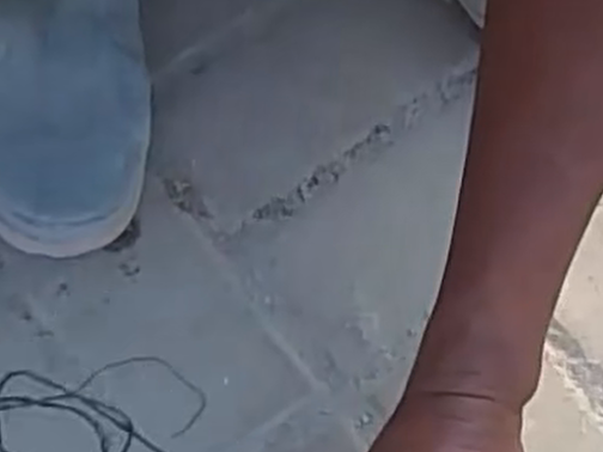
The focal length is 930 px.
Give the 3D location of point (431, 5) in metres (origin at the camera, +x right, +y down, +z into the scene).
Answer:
(0.083, -0.141, 0.584)

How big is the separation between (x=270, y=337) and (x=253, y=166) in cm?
10.2

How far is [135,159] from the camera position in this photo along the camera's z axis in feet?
1.676

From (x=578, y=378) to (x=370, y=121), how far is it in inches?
7.53

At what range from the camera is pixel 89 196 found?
0.495 metres

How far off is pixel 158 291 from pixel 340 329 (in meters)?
0.103

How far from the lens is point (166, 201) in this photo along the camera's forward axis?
542mm

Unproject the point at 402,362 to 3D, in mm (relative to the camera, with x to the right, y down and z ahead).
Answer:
(56, 75, 508)

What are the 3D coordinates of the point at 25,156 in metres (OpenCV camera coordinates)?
(-0.144, -0.037, 0.502)

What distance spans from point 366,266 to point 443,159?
0.081m

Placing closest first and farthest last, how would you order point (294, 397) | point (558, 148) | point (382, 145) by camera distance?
1. point (558, 148)
2. point (294, 397)
3. point (382, 145)

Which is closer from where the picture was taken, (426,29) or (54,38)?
(54,38)

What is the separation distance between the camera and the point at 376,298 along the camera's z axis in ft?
1.702

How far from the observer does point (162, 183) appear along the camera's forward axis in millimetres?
545

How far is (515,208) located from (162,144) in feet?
0.821

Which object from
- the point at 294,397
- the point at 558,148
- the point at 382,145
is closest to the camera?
the point at 558,148

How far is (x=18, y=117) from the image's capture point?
50.9cm

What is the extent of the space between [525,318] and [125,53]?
27.0 cm

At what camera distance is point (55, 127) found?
508mm

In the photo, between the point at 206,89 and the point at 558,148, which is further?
the point at 206,89

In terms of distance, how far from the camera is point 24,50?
51.3 cm

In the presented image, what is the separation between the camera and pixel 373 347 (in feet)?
1.674

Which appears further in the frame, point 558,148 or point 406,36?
point 406,36
